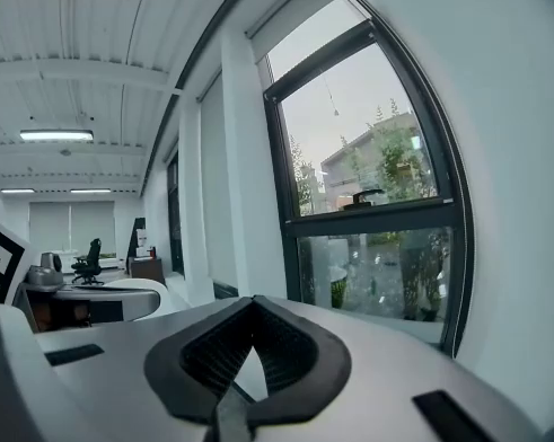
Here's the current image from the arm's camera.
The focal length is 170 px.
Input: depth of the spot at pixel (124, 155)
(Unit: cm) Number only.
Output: 236.5
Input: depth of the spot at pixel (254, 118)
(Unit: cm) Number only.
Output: 83.7
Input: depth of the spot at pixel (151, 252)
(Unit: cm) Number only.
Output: 236.8
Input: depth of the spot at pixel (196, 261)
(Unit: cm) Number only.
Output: 139.9
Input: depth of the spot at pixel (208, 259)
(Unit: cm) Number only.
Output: 143.2
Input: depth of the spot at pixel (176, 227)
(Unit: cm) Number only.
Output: 249.5
